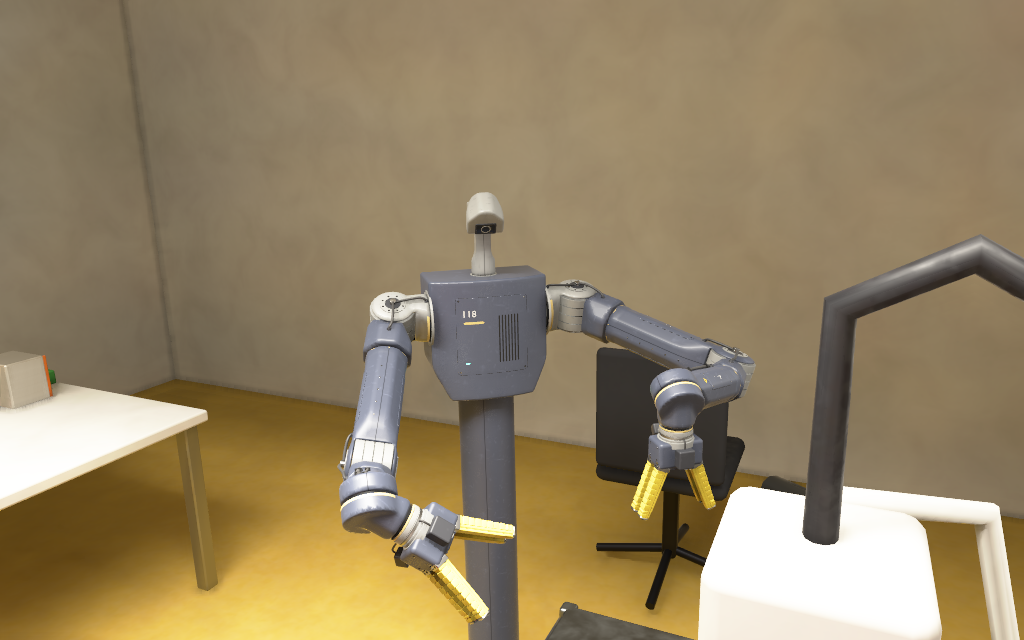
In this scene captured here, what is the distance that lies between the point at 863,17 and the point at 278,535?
11.216 ft

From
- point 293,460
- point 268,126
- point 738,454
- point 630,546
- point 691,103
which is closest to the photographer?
point 738,454

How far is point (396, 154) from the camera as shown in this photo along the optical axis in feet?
13.800

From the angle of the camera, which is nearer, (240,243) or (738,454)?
(738,454)

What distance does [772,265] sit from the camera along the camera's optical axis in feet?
11.303

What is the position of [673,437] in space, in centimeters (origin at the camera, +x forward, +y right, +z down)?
(133.6, 30.1, 21.9)

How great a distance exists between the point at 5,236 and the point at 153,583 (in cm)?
264.8

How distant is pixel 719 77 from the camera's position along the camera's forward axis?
132.19 inches

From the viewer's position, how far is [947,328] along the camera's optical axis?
3.188 m

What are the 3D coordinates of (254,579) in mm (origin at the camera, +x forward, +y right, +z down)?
(2907, -1045, 1053)

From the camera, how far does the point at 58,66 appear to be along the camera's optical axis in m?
4.510

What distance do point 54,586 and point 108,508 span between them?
0.657 metres

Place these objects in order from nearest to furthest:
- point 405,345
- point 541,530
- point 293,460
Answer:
point 405,345 → point 541,530 → point 293,460

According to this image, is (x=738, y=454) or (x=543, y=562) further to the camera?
(x=543, y=562)

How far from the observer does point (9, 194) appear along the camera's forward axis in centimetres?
431.1

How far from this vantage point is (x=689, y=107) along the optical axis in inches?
135.64

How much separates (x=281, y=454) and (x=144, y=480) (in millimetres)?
702

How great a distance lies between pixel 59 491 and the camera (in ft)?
12.156

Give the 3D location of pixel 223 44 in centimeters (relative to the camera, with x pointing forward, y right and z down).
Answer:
(457.2, -184.1, -175.8)

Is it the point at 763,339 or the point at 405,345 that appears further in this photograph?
the point at 763,339

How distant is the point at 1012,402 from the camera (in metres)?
3.144

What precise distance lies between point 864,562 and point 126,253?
5.279 m

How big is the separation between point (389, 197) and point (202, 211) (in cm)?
157.6
